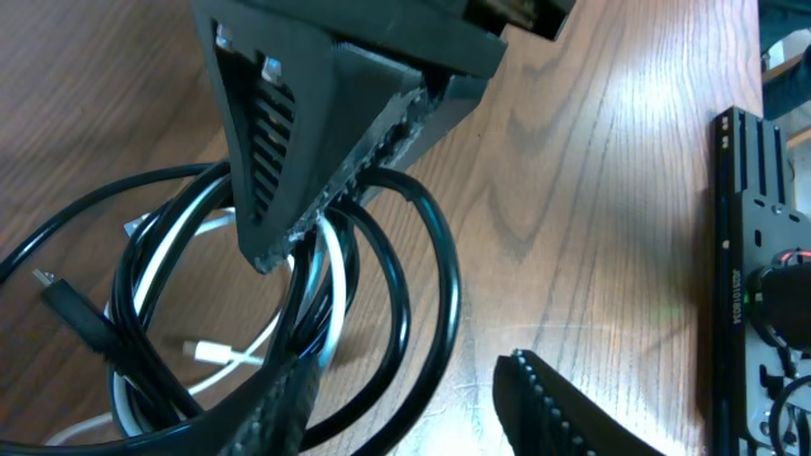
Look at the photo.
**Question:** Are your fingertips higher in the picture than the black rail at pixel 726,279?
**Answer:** No.

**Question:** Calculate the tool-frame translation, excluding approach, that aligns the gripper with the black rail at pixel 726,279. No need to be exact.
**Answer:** You'd move 25 centimeters right and 11 centimeters down.

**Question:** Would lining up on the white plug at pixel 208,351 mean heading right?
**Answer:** No

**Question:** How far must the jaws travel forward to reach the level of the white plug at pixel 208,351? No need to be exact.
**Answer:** 11 centimeters along the approach axis.

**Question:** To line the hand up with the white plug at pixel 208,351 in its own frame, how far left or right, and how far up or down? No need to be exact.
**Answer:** Move the gripper 11 centimeters left and 10 centimeters down.

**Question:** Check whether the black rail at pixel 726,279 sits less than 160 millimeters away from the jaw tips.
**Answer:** No

